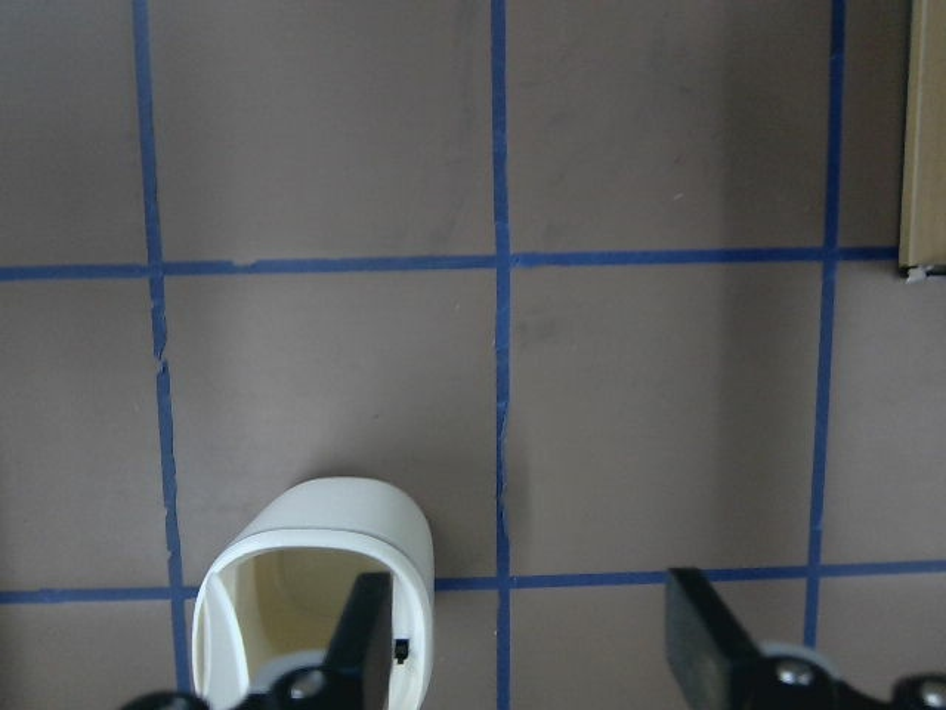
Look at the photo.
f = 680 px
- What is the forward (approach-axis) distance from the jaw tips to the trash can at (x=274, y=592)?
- Still 32.3 cm.
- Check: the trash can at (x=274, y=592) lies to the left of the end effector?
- Yes
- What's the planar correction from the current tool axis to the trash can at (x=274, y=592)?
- The gripper should go 15.9 cm left and 14.4 cm down.
